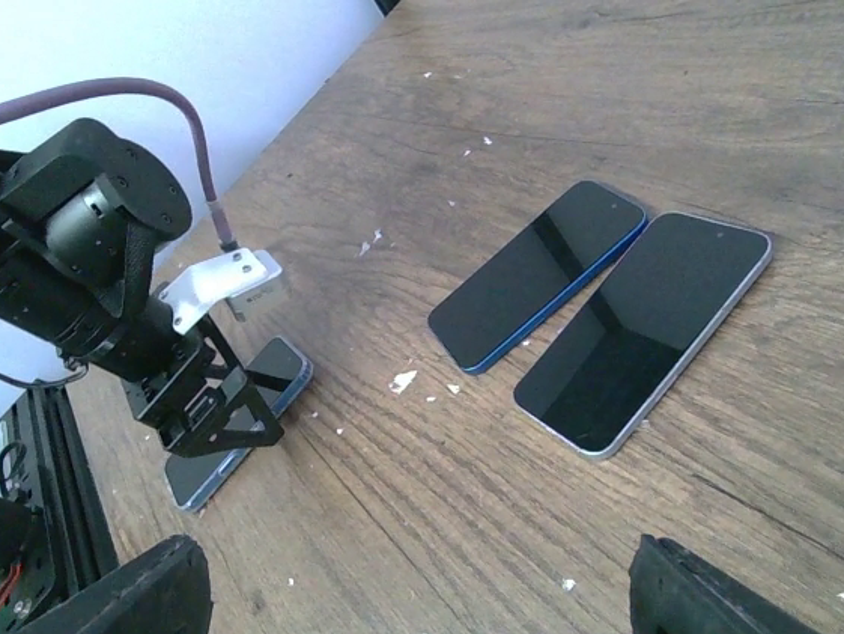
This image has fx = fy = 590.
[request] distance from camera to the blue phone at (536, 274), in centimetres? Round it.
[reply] 38 cm
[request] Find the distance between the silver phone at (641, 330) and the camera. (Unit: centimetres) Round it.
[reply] 31 cm
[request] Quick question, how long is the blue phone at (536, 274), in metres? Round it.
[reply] 0.15 m
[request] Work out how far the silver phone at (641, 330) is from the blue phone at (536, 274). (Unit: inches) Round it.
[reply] 3 in
